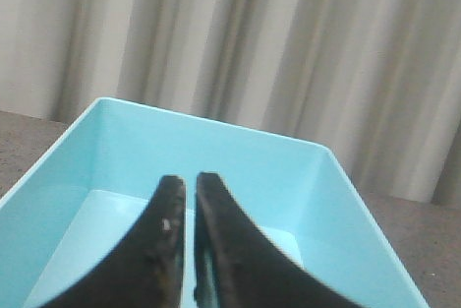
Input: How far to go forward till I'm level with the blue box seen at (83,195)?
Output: About 317 millimetres.
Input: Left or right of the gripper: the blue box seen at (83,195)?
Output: Left.
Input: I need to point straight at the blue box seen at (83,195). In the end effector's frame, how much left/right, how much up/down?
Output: Left by 100 millimetres; down by 188 millimetres.
